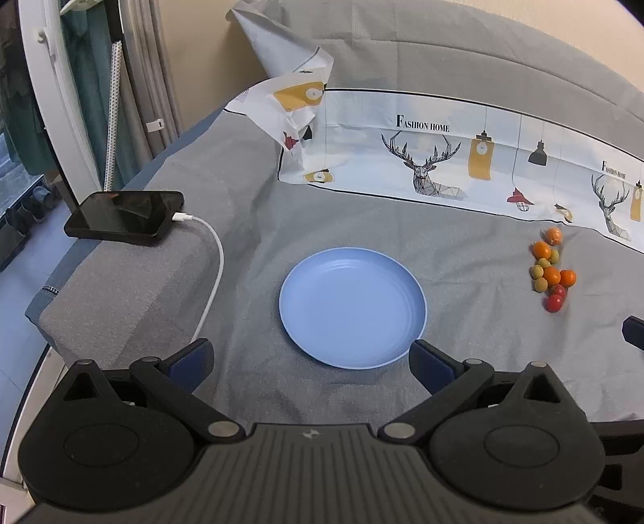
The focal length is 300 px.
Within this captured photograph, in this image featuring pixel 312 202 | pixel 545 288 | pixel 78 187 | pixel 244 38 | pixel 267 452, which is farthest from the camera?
pixel 78 187

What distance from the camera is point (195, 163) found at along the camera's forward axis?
37.6cm

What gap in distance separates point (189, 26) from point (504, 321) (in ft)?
3.631

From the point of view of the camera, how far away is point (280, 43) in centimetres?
52.5

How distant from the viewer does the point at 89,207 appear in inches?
11.75

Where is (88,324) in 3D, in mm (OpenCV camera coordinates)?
(-203, 50, 211)

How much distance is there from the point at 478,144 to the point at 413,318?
1.610ft

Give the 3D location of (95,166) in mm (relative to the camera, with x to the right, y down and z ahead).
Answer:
(-713, -334, 743)

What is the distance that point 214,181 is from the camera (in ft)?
1.229

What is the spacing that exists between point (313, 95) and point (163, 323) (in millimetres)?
550

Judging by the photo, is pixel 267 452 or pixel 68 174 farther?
pixel 68 174

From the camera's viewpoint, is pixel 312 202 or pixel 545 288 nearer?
pixel 545 288

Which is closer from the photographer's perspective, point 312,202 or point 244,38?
point 312,202

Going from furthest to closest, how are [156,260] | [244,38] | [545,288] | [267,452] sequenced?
1. [244,38]
2. [545,288]
3. [156,260]
4. [267,452]

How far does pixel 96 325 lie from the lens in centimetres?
21.4

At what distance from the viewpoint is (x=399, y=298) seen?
41.2 cm

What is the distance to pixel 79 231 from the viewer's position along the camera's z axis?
10.73 inches

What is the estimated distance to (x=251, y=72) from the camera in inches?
29.29

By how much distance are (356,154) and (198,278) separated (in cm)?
50.7

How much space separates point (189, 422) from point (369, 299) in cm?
37.0

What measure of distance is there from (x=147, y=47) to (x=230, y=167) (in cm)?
67.3

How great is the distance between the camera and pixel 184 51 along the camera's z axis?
71.2 centimetres

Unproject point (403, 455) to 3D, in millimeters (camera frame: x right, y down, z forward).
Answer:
(18, 38, 51)
